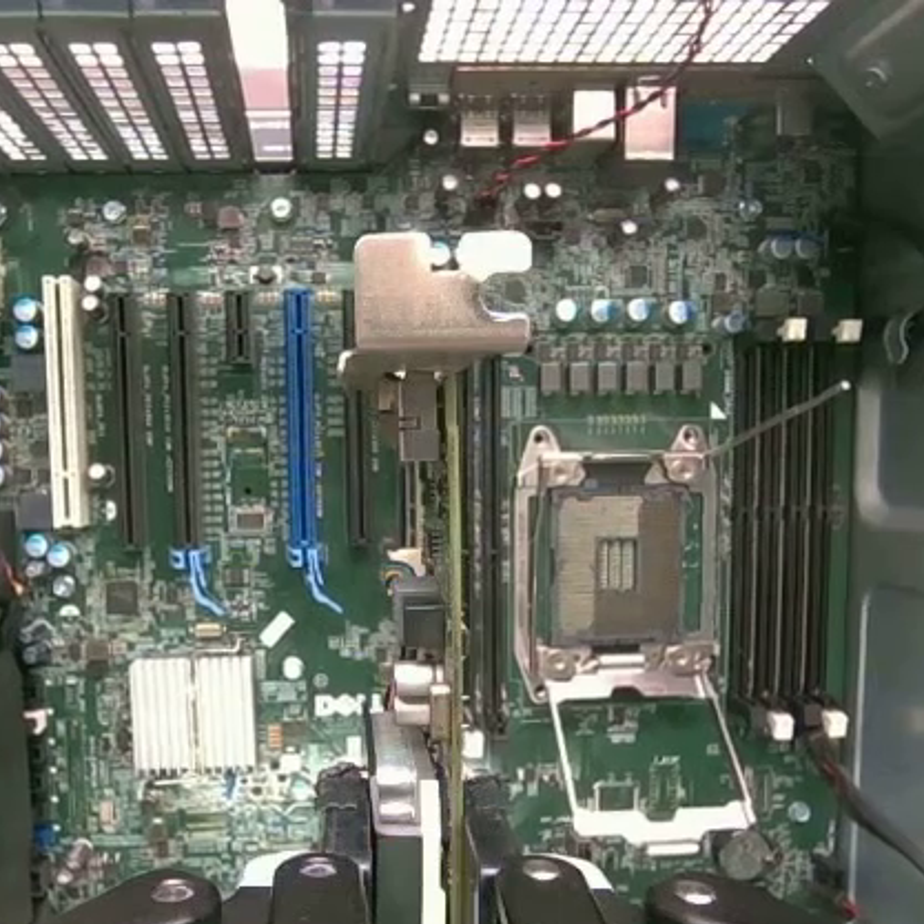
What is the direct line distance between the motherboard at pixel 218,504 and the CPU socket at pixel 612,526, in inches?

Around 5.7 in.

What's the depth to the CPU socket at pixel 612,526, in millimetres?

Around 321 mm.

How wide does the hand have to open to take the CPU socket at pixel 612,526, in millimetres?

Around 77 mm.

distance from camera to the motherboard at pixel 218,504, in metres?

Around 0.315 m.

